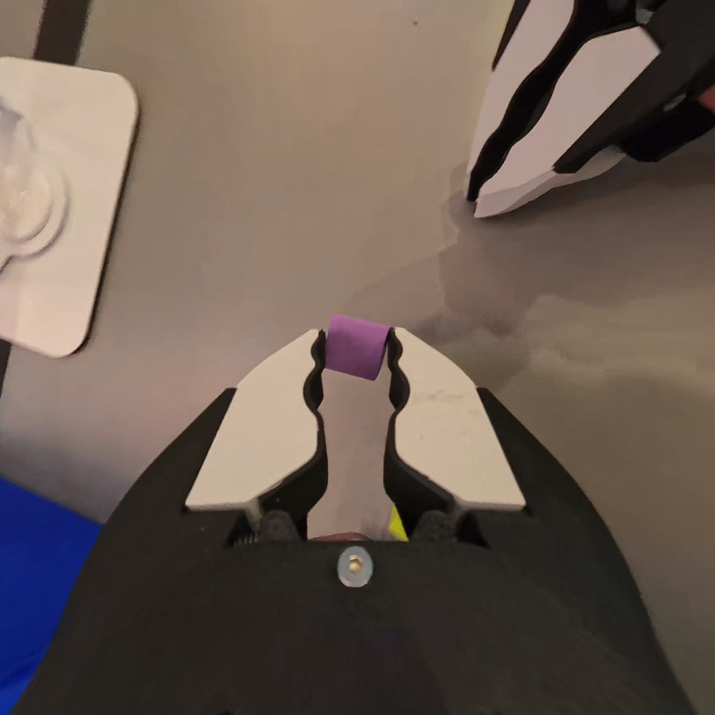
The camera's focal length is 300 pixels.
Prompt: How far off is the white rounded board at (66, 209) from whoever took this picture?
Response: 24.1 cm

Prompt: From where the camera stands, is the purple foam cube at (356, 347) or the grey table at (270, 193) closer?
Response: The purple foam cube

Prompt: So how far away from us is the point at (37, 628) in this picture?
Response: 16.2 cm

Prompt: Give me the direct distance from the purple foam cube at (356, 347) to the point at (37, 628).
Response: 23.1 cm

